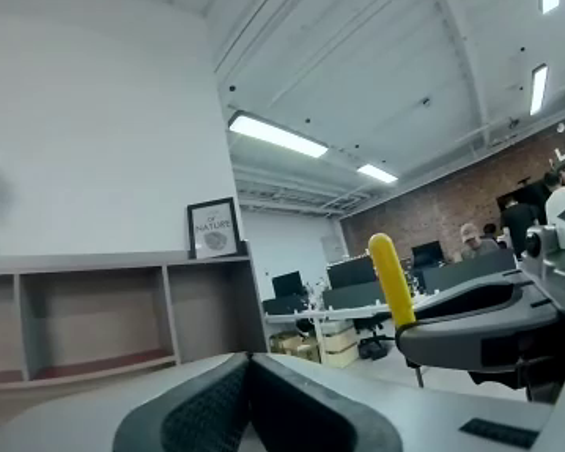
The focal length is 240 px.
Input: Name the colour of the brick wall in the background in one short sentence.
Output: The brick wall is brown.
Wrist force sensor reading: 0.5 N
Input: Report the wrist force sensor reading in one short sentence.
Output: The wrist force sensor reads 0.5 N.
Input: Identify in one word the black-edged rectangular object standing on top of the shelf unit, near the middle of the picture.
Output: Frame
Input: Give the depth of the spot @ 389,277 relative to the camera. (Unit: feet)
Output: around 0.5ft
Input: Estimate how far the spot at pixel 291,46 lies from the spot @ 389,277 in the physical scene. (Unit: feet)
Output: around 7.3ft
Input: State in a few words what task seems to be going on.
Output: Gripping a yellow object
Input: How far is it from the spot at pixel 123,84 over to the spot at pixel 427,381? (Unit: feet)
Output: around 10.2ft
